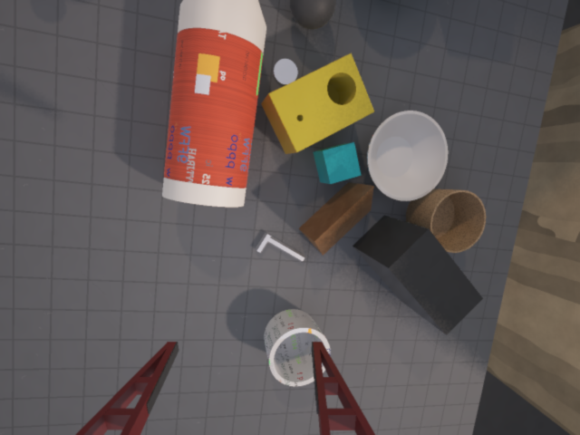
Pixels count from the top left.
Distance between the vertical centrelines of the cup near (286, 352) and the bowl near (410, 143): 216 mm
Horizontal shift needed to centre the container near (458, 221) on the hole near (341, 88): 170 mm
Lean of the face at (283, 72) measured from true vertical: 90 deg
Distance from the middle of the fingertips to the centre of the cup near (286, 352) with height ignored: 111 mm
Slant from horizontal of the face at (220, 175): 19 deg
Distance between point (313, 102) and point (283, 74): 57 mm
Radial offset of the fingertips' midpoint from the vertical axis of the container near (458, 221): 218 mm
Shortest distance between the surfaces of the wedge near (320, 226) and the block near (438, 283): 15 mm
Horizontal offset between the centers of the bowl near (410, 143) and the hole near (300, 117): 116 mm
